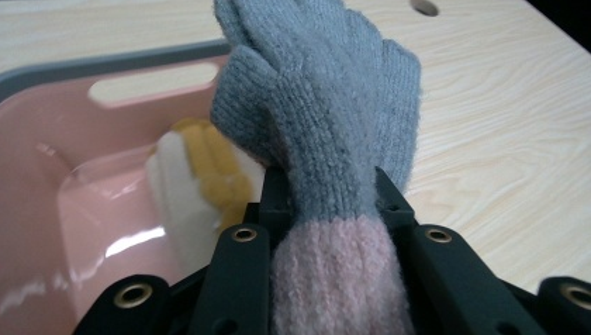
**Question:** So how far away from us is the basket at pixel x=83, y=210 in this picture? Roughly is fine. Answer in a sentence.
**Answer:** Looking through the camera, the basket at pixel x=83, y=210 is about 221 mm away.

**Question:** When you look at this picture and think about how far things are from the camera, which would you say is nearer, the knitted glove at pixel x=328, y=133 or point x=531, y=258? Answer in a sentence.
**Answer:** For the knitted glove at pixel x=328, y=133 versus point x=531, y=258, closer to the camera is the knitted glove at pixel x=328, y=133.

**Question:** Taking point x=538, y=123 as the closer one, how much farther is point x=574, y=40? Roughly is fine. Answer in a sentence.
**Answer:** Point x=574, y=40 is farther from the camera than point x=538, y=123 by 153 mm.

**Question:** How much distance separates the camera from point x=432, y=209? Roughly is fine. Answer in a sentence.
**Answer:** The depth of point x=432, y=209 is 283 mm.

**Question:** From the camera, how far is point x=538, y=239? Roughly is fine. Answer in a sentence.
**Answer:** The photo places point x=538, y=239 at a depth of 291 mm.

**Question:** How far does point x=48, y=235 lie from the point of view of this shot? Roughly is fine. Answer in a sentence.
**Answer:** In camera coordinates, point x=48, y=235 has a depth of 198 mm.

